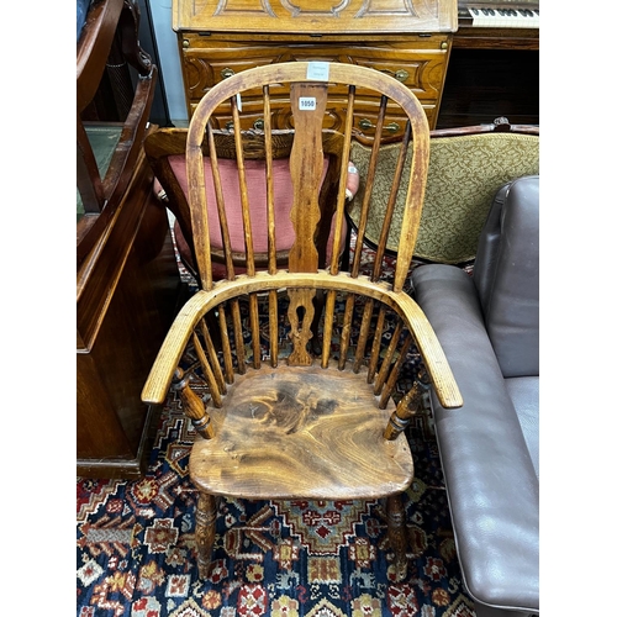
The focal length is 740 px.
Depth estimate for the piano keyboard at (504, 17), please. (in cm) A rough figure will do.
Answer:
It's about 241 centimetres away.
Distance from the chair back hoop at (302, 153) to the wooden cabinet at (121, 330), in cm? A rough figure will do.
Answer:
My estimate is 57 centimetres.
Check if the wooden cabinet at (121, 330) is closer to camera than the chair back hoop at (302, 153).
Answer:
nope
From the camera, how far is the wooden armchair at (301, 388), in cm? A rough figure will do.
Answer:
Somewhere near 155 centimetres.
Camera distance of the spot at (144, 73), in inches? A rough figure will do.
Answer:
Around 70 inches.
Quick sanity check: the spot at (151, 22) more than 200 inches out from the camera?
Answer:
nope
